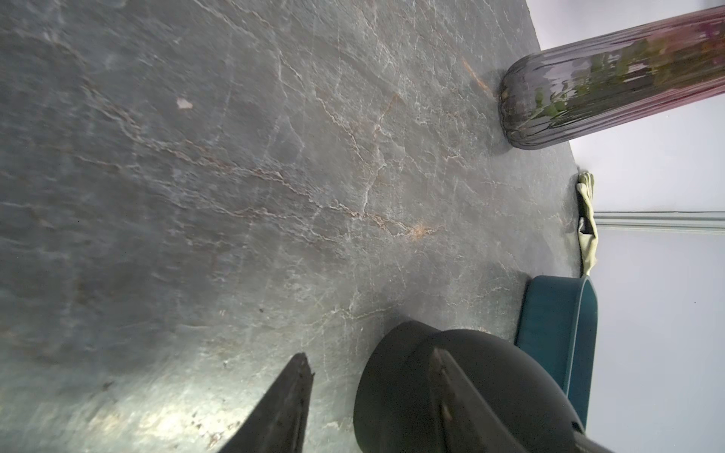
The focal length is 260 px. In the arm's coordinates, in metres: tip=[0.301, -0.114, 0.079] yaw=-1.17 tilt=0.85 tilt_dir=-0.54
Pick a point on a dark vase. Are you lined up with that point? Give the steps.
Dark vase: pixel (582, 87)
Spot straight below the gripper: (288, 319)
Error right in the picture ≈ 0.271 m
Error up in the picture ≈ 0.175 m
Picture right, in the arm's axes = (cos(yaw), sin(yaw)) = (cos(-1.17), sin(-1.17)) = (0.390, -0.921)
Picture up, in the arm's axes = (-sin(yaw), cos(yaw)) = (0.921, 0.390)
Move = error right × picture right + error up × picture up = 0.271 × (0.390, -0.921) + 0.175 × (0.921, 0.390) = (0.267, -0.181) m
Goal = tip + move = (0.301, -0.114) + (0.267, -0.181) = (0.568, -0.295) m
Length of the move = √(0.267² + (-0.181)²) = 0.323 m
Lined up (within 0.02 m)? 0.323 ≥ 0.02, so no
